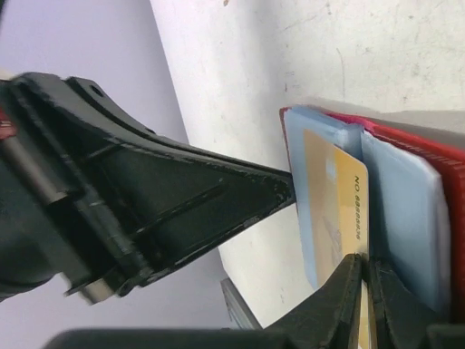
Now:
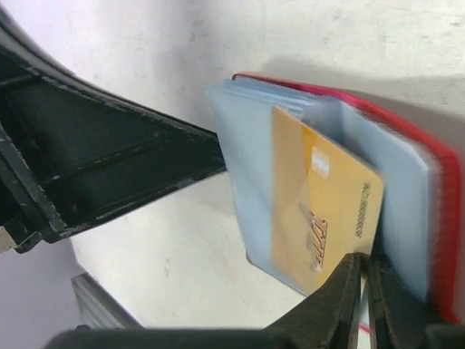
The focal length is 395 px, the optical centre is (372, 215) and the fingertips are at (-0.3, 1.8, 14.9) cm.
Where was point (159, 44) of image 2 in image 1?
[261, 91]
